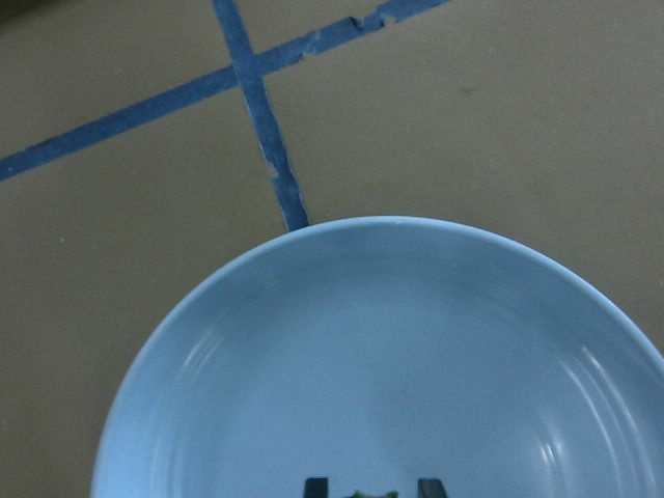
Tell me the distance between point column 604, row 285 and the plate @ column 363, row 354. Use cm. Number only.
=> 9.0
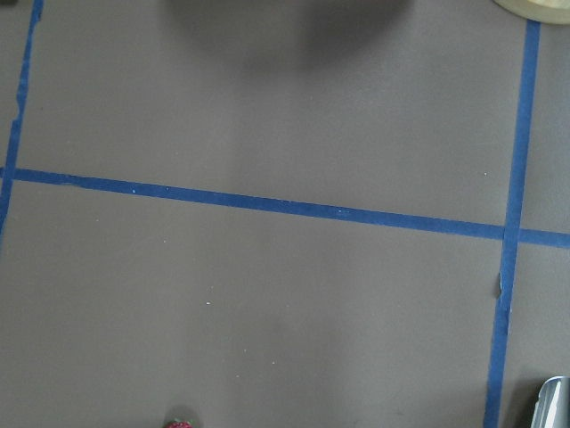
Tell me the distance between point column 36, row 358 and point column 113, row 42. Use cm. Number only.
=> 26.4
